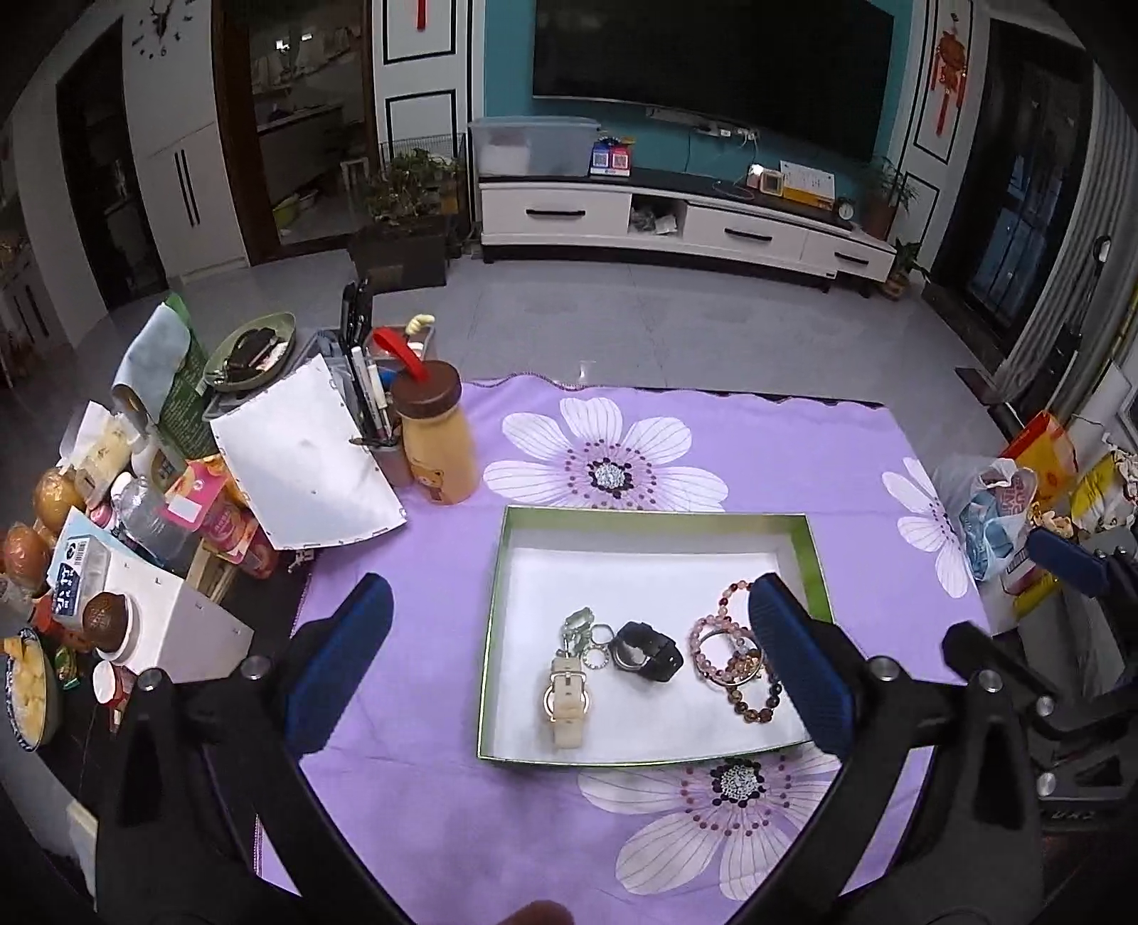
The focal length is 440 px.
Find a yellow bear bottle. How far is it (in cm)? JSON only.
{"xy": [434, 442], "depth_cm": 38.2}
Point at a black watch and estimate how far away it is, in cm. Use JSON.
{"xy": [648, 652], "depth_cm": 29.3}
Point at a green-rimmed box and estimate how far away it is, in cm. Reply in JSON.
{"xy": [498, 570], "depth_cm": 33.0}
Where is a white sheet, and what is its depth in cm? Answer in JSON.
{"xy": [306, 463], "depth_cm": 38.0}
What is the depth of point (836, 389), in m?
1.363
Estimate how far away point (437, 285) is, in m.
1.626
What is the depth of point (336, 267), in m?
1.775
